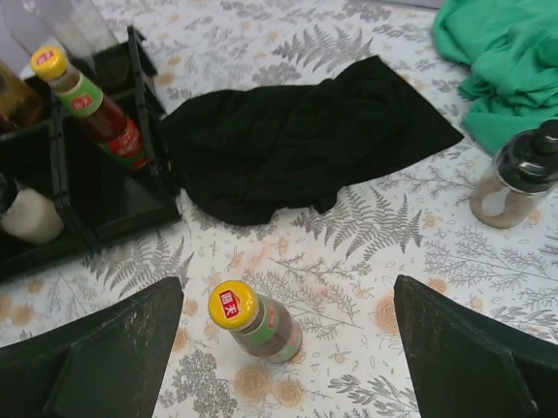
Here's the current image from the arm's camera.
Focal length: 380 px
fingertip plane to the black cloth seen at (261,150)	29 centimeters.
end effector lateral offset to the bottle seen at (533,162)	Right 22 centimeters.
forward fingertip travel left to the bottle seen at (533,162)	19 centimeters.
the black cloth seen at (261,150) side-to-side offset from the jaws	Left 3 centimeters.
